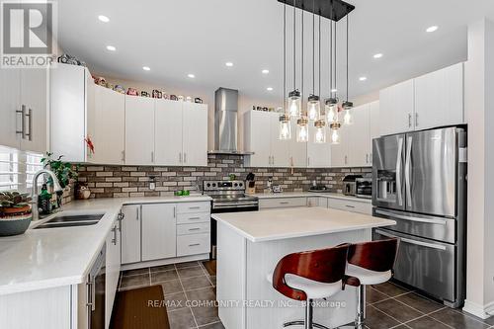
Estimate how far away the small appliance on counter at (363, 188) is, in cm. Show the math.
Opposite edges: (363, 177), (363, 197)
Real size ≈ 31.8 cm
Apparent size = 197 − 177 = 20 px
Focal length ≈ 240 px
Depth = focal length × real size ÷ apparent size = 240 × 31.8 ÷ 20 = 381.6 cm
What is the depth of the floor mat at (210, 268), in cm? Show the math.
Opposite edges: (211, 259), (211, 275)
Real size ≈ 22.1 cm
Apparent size = 275 − 259 = 16 px
Depth = focal length × real size ÷ apparent size = 240 × 22.1 ÷ 16 = 331.5 cm
